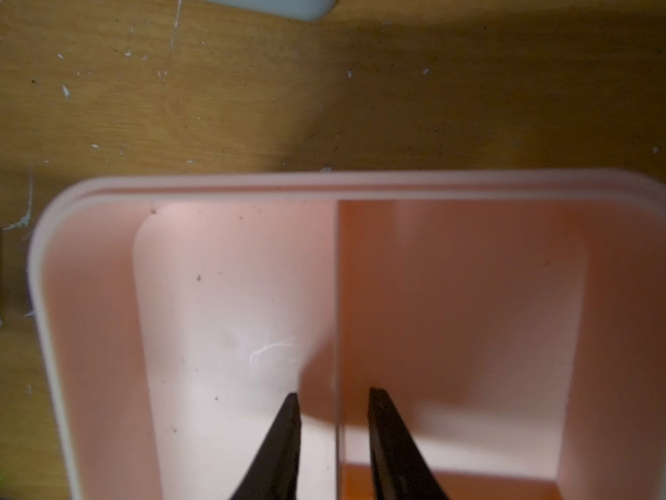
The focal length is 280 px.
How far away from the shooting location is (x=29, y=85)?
0.639ft

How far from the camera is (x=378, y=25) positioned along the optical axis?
0.555 ft

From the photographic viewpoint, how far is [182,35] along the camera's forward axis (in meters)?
0.180

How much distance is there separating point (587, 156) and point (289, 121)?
186mm

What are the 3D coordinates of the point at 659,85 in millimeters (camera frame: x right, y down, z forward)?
(187, -88, 161)

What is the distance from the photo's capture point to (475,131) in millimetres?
174

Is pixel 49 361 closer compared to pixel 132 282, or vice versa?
pixel 49 361

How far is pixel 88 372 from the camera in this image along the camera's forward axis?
0.082 meters

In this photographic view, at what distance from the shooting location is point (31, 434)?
248 mm

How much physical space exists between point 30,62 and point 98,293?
0.732 feet

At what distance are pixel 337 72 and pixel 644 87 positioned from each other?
0.179 metres

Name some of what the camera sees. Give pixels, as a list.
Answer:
- divider (338,282)

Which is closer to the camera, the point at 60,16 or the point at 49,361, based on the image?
the point at 49,361

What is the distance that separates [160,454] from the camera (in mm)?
108

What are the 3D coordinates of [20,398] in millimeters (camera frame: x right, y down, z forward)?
(-275, 121, 242)

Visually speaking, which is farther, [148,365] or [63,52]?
[63,52]

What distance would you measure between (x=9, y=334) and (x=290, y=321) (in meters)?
0.296

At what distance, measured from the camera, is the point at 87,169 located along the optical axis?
0.662 feet
